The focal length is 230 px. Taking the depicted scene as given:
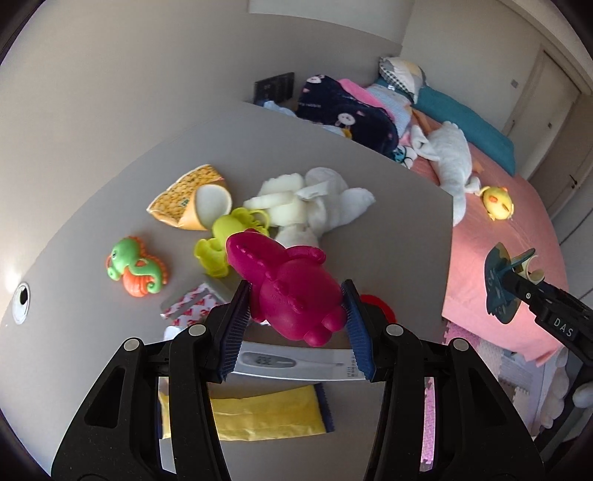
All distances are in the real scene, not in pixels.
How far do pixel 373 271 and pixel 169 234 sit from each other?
0.766ft

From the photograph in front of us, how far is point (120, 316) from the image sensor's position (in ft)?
0.549

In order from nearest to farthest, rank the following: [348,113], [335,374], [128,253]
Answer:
[335,374]
[128,253]
[348,113]

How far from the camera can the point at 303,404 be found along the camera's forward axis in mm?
148

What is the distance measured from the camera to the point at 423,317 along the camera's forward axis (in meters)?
0.216

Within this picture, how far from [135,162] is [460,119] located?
2011 millimetres

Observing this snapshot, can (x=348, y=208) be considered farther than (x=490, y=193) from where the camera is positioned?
No

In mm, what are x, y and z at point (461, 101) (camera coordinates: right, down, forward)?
(1955, -1597, 1850)

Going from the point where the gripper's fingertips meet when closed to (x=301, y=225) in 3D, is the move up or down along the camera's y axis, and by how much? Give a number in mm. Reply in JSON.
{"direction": "up", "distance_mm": 44}

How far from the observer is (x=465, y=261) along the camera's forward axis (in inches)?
28.18

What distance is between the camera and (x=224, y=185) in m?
0.270

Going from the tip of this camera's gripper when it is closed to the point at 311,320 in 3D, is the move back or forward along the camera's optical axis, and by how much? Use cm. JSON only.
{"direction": "back", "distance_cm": 3.7}

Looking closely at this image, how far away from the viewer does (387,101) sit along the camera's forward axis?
88.7cm

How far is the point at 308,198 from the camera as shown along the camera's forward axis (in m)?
0.211

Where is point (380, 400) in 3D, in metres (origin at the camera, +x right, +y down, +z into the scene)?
(0.078, 0.154, 0.161)

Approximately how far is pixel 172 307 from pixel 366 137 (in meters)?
0.552

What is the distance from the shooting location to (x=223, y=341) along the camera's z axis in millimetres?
73

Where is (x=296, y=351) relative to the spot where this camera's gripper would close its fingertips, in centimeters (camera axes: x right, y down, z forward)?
(-0.1, 5.5, 3.0)

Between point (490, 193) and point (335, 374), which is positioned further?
point (490, 193)

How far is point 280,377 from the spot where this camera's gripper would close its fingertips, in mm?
75

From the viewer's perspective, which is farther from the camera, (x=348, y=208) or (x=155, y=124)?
(x=155, y=124)

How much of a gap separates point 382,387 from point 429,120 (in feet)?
5.609

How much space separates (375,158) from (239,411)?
408 millimetres

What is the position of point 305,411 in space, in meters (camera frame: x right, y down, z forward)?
(0.006, 0.142, 0.143)

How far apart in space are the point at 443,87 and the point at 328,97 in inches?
98.55

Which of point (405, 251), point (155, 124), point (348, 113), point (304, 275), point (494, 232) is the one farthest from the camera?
point (494, 232)

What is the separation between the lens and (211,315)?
3.41 inches
